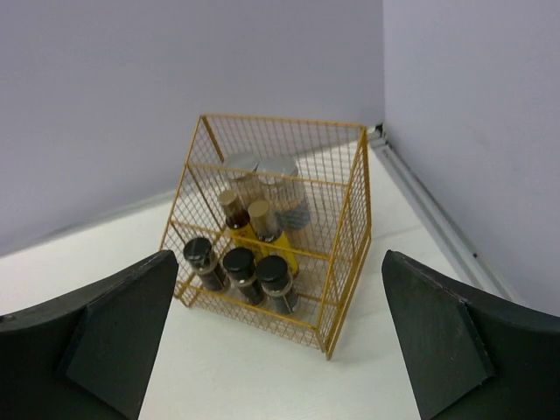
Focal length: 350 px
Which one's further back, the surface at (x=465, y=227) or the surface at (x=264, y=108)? surface at (x=264, y=108)
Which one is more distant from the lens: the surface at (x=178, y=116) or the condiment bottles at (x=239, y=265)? surface at (x=178, y=116)
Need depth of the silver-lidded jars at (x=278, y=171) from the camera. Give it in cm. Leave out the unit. 46.9
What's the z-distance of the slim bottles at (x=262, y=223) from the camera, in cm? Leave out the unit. 43.2
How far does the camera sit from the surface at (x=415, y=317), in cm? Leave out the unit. 11.1
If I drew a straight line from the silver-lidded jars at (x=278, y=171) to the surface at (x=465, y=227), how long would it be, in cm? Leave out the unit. 34.8
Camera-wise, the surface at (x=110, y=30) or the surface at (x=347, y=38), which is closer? surface at (x=110, y=30)
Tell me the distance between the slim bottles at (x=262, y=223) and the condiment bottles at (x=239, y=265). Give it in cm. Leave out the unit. 6.1
